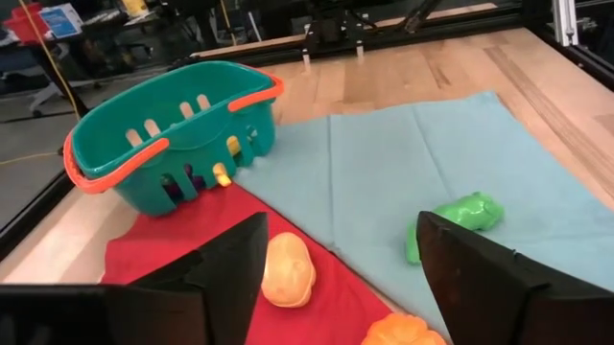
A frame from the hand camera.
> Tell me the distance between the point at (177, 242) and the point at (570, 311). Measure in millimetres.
308 millimetres
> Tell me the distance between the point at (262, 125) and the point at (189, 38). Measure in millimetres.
3561 millimetres
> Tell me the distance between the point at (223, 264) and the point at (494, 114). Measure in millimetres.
399 millimetres
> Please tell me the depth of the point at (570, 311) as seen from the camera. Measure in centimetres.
5.0 centimetres
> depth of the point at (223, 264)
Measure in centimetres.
7.3 centimetres
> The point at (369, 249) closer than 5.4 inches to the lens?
nope
